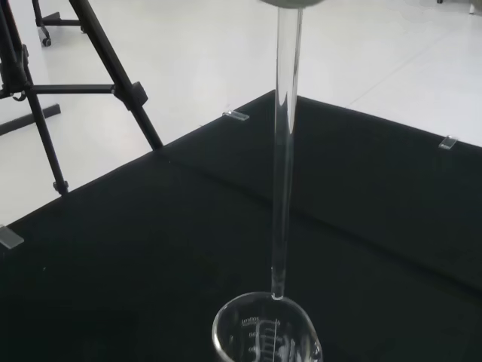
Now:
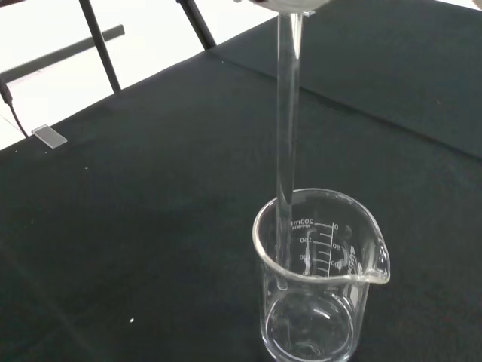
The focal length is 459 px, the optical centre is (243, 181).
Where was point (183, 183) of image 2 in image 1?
[139, 280]
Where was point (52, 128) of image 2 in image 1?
[8, 228]
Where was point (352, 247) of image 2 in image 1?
[292, 340]
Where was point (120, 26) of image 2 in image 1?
[58, 107]
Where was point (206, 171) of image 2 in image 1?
[161, 268]
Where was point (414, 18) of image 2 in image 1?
[333, 126]
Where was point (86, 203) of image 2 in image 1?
[47, 303]
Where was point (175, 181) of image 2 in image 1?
[132, 278]
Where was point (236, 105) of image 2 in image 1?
[185, 204]
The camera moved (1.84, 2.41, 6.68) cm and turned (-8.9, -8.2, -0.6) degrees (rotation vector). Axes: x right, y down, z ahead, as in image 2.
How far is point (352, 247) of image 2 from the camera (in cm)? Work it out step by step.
Match in image 1: (292, 340)
Lens distortion: small
Without the rotation = (292, 340) rotated by (8.9, 8.2, 0.6) degrees = (355, 267)
Parallax in y = 267 - 247 = 20 px
Pixels from centre = 267 - 181 = 86 px
Depth = (focal length * move down - pixels from centre * move ahead) / parallax = (459 * 2.41 - 86 * 6.68) / 20 = (1106.19 - 574.48) / 20 = 531.71 / 20 = 26.6 cm
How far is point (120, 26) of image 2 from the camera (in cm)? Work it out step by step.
Match in image 1: (58, 107)
Lens distortion: small
Without the rotation = (58, 107) rotated by (8.9, 8.2, 0.6) degrees = (127, 35)
Parallax in y = 35 - 26 = 9 px, too small to triangulate
Estimated depth: about 253.2 cm
